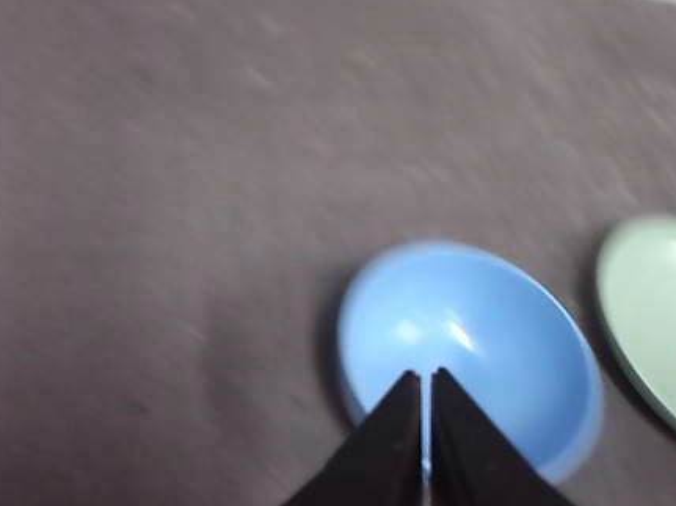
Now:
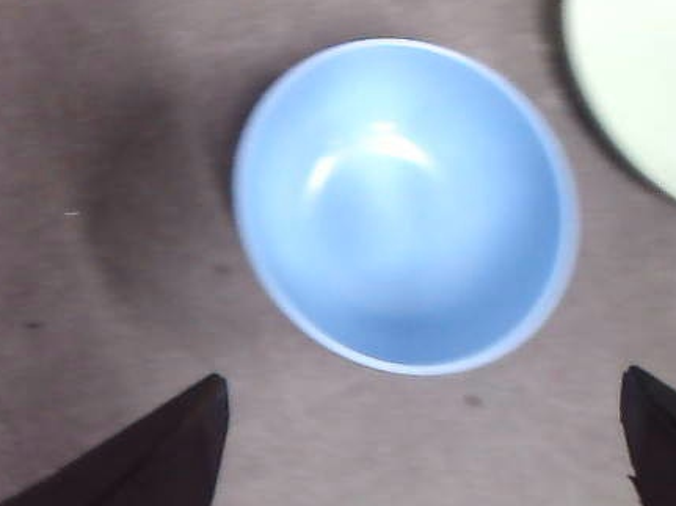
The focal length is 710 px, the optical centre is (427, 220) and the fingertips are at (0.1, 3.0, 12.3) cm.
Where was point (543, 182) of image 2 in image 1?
[577, 373]
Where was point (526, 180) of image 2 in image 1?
[561, 371]
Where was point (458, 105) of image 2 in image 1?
[514, 312]
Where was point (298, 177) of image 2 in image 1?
[386, 339]
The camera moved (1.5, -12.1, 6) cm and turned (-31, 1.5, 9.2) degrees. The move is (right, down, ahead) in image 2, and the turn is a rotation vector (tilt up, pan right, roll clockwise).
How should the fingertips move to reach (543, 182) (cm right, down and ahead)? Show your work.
In image 1: (577, 373)
Lens distortion: small
With the camera's turn undone = (577, 373) rotated by (31, -1.5, -9.2) degrees = (554, -47)
Shift in y = -47 - 182 = -229 px
Pixels from centre = -47 - 220 = -267 px
Depth = (focal length * move down - pixels from centre * move ahead) / shift = (710 * (-12.1) - (-267) * 6) / (-229) = (-8591 - (-1602)) / (-229) = -6989 / (-229) = 30.5 cm
Right of the camera = (x - centre x) * depth / focal length = (543 - 427) * 30.5 / 710 = 5.0 cm
Down from the camera = (y - centre y) * depth / focal length = (182 - 220) * 30.5 / 710 = -1.6 cm
From the fingertips = (right, down, depth) - fingertips = (5.0, -1.6, 30.5) - (0.1, 3.0, 12.3) = (4.9, -4.6, 18.2) cm
If I closed now, would that point be between the fingertips? no
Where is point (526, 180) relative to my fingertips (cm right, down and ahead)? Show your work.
In image 1: (561, 371)
Lens distortion: small
With the camera's turn undone = (561, 371) rotated by (31, -1.5, -9.2) degrees = (538, -46)
Shift in y = -46 - 180 = -226 px
Pixels from centre = -46 - 220 = -266 px
Depth = (focal length * move down - pixels from centre * move ahead) / shift = (710 * (-12.1) - (-266) * 6) / (-226) = (-8591 - (-1596)) / (-226) = -6995 / (-226) = 31.0 cm
Right of the camera = (x - centre x) * depth / focal length = (526 - 427) * 31.0 / 710 = 4.3 cm
Down from the camera = (y - centre y) * depth / focal length = (180 - 220) * 31.0 / 710 = -1.7 cm
From the fingertips = (right, down, depth) - fingertips = (4.3, -1.7, 31.0) - (0.1, 3.0, 12.3) = (4.2, -4.7, 18.7) cm
If I closed now, would that point be between the fingertips? no
